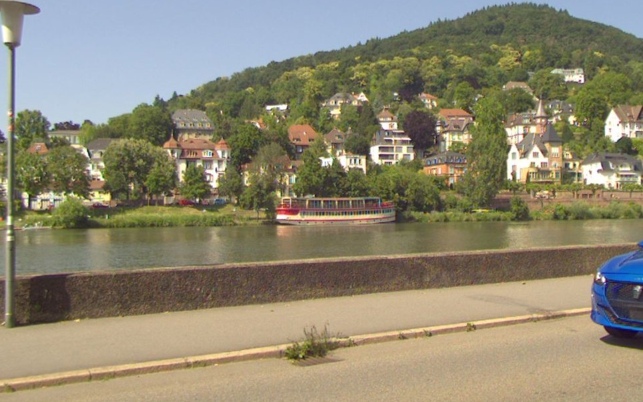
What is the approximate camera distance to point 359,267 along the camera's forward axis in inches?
438

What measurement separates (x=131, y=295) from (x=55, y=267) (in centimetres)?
107

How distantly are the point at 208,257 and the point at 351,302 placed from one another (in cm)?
232

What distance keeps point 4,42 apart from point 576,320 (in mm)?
7850

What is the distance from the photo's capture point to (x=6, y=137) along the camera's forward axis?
8.22 meters

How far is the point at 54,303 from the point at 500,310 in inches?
234

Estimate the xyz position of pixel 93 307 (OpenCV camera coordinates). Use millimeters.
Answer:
(-3080, 1378, 8855)

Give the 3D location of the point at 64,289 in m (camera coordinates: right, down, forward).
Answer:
(-3.40, 1.13, 8.69)

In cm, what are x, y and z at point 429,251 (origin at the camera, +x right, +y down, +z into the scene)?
(196, 88, 1193)

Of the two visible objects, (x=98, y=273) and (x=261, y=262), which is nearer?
(x=98, y=273)

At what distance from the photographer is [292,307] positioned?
30.3 feet

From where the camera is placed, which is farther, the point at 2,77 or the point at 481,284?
the point at 481,284

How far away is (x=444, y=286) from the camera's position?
11020 millimetres

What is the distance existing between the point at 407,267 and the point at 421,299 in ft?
7.02

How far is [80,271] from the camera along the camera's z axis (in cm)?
873

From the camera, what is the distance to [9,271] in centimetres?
828

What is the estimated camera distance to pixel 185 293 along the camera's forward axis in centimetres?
951

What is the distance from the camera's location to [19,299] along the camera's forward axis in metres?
8.41

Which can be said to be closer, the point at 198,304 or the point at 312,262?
the point at 198,304

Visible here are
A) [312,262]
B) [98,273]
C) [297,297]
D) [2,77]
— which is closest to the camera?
[2,77]

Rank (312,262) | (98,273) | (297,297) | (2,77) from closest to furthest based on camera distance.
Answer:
(2,77) < (98,273) < (297,297) < (312,262)

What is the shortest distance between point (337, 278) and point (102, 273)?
12.4ft

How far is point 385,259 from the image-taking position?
11423 millimetres
